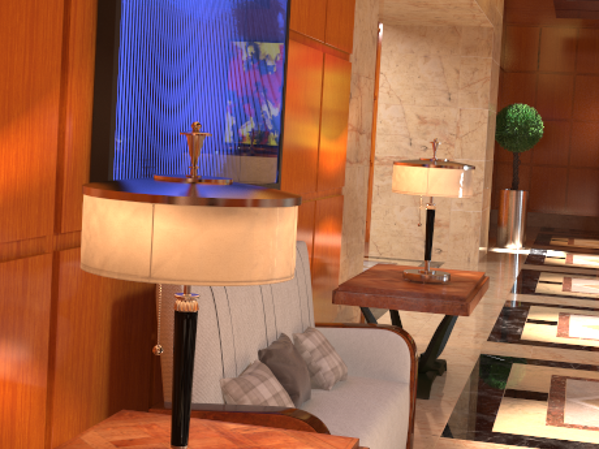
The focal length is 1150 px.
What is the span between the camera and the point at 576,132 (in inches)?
781

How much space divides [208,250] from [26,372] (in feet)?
3.40

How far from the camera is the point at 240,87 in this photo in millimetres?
4540

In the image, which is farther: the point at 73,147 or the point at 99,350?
the point at 99,350

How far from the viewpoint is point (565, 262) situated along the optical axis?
1417cm

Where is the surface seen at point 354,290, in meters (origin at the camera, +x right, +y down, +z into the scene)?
(0.29, 0.35, 6.12)

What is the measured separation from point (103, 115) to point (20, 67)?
464 mm

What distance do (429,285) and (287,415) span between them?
3.12 metres

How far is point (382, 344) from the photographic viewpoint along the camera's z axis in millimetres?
4949

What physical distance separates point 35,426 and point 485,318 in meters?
6.56

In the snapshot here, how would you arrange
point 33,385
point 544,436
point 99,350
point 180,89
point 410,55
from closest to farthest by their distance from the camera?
point 33,385, point 99,350, point 180,89, point 544,436, point 410,55

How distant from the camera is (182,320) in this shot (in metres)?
2.42

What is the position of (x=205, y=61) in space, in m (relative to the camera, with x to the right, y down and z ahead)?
(-0.34, -0.58, 4.09)

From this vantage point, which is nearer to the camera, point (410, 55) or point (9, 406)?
point (9, 406)

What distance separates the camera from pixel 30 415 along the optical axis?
3072mm

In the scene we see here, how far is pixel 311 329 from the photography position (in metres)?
4.68

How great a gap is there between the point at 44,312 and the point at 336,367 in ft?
5.62

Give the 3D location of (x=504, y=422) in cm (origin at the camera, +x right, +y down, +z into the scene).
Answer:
(104, 100, 586)

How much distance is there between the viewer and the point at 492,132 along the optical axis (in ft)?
46.9

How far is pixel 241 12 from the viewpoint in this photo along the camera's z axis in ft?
14.7

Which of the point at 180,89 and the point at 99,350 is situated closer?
the point at 99,350

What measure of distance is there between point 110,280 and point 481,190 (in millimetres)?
10297

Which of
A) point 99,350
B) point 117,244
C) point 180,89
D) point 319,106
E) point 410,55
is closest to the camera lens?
point 117,244
